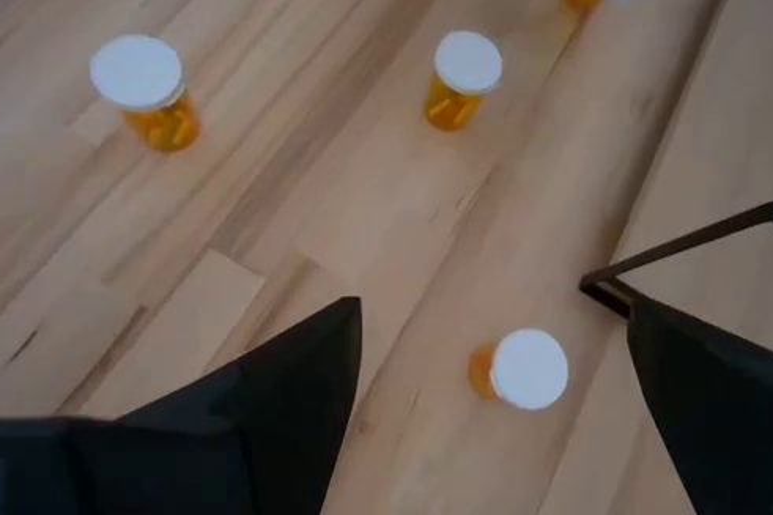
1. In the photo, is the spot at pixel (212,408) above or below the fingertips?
The spot at pixel (212,408) appears below the fingertips in the photo.
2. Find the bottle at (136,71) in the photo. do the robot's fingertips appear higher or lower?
In the photo, the robot's fingertips appear lower than the bottle at (136,71).
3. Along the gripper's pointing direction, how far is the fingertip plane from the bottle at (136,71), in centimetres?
Approx. 20.0 centimetres.
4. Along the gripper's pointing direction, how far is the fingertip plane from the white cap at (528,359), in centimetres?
Approx. 15.7 centimetres.
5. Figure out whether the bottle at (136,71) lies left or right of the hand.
Looks like left.
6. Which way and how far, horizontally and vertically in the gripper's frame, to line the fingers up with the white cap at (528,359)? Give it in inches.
You'd move 1.2 inches to the right and 4.4 inches down.
